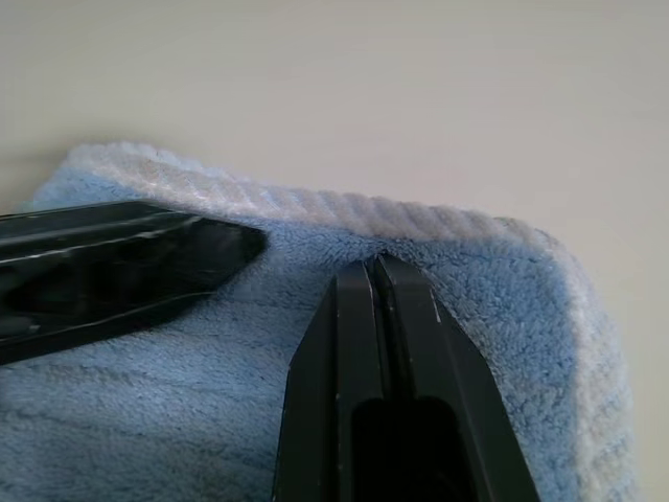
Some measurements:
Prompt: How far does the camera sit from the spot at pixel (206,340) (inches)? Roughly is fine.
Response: Roughly 4 inches.

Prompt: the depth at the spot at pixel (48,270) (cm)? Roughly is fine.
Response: 8 centimetres or so.

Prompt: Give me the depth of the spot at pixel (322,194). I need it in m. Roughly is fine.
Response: Depth: 0.11 metres.

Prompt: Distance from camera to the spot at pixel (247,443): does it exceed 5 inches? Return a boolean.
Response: false

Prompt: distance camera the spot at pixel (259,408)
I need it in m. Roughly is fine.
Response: Approximately 0.09 metres.

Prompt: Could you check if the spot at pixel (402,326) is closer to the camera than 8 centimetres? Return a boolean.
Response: true

